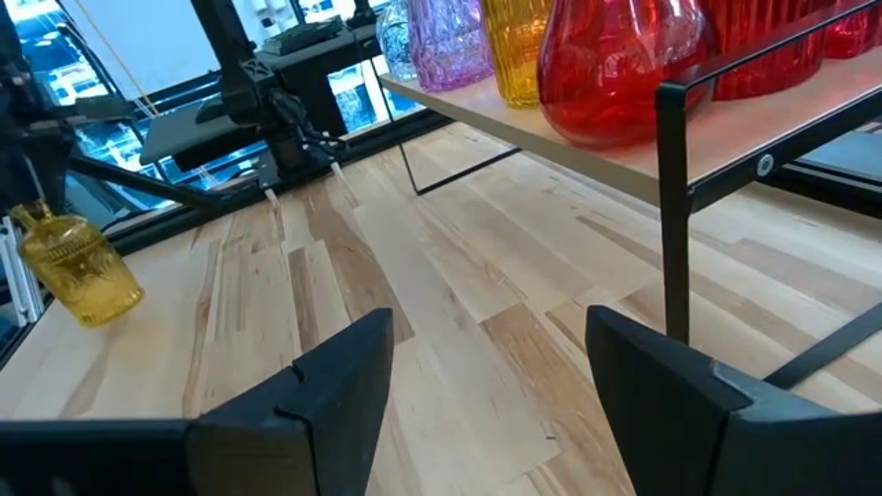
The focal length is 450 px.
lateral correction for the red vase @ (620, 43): right by 2 in
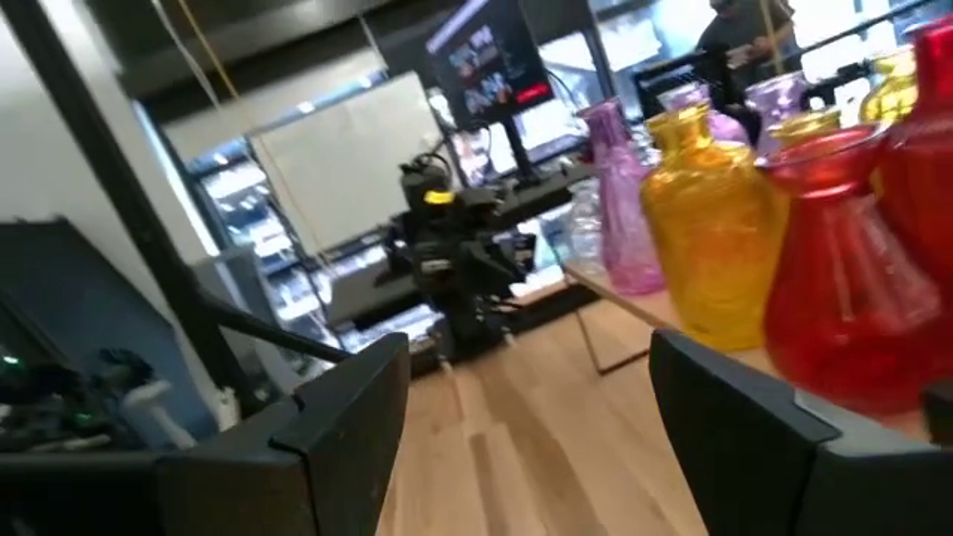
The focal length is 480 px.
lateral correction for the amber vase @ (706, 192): right by 4 in
